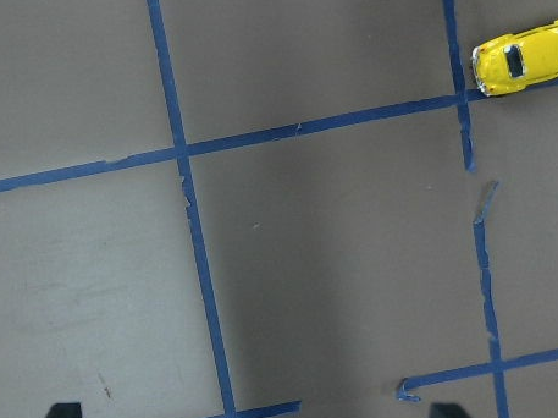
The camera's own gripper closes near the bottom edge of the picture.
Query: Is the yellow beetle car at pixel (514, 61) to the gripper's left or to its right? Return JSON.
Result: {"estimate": "right"}
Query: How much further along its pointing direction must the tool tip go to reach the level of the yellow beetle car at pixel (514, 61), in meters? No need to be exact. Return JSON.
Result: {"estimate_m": 0.31}
